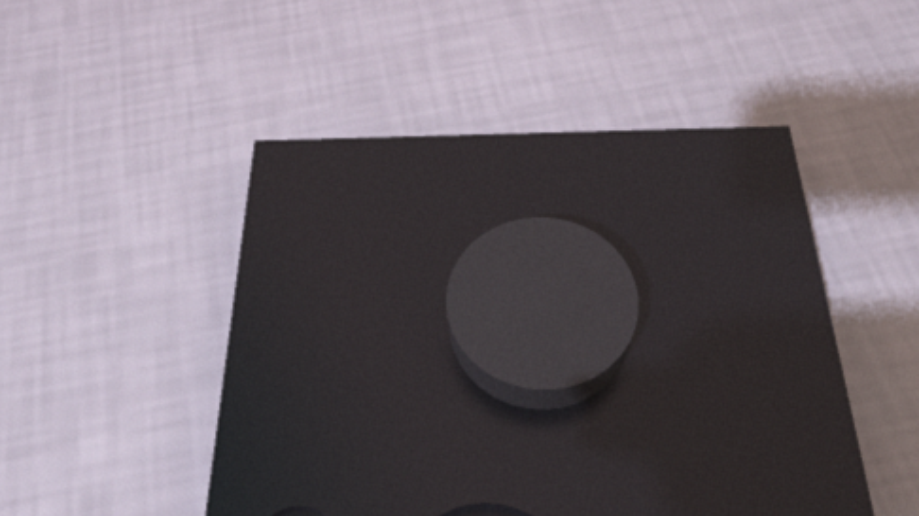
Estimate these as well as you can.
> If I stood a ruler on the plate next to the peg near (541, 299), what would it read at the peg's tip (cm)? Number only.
1.5
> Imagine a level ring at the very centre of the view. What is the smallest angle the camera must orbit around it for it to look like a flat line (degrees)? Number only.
61
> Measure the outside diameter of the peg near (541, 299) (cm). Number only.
5.0
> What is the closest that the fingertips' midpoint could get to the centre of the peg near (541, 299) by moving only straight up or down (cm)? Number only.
9.9
